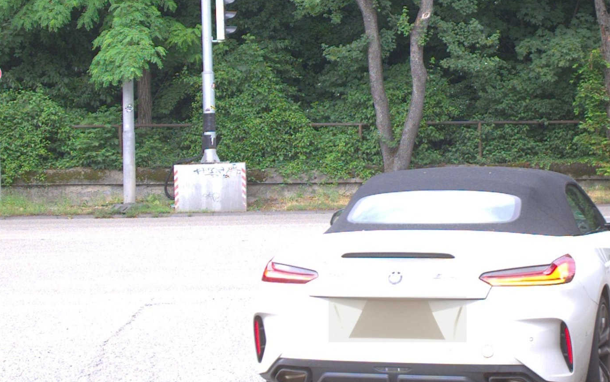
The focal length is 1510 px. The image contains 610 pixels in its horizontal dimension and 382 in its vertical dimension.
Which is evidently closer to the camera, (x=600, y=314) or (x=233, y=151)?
(x=600, y=314)

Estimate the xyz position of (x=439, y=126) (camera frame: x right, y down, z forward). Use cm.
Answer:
(284, -135, 3191)

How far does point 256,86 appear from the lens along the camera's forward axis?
31.8 metres

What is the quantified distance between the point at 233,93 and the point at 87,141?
323 cm

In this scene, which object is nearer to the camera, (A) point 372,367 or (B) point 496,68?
(A) point 372,367

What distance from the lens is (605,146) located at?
100ft

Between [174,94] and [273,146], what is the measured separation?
367cm

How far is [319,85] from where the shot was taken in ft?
114

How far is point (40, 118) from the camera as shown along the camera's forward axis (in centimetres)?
3153

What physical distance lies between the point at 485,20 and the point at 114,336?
2190 centimetres

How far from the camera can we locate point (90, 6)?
31.0m

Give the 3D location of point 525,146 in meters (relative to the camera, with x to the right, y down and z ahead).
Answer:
(4.67, -0.93, 32.00)

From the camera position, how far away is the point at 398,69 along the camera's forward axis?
33.3m

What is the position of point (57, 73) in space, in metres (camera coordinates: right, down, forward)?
(-5.55, -2.60, 33.85)

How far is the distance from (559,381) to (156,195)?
80.1ft

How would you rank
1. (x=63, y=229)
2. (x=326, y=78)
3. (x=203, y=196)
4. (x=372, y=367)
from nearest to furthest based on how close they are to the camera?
(x=372, y=367)
(x=63, y=229)
(x=203, y=196)
(x=326, y=78)

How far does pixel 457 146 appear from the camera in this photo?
32.2 metres

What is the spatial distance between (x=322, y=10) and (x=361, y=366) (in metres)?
23.4

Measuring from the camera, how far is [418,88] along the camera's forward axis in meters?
32.0

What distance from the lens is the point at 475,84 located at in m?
32.7

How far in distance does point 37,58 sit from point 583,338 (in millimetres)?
26820

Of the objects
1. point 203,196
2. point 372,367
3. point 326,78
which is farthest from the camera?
point 326,78

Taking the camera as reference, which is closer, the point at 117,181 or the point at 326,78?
the point at 117,181
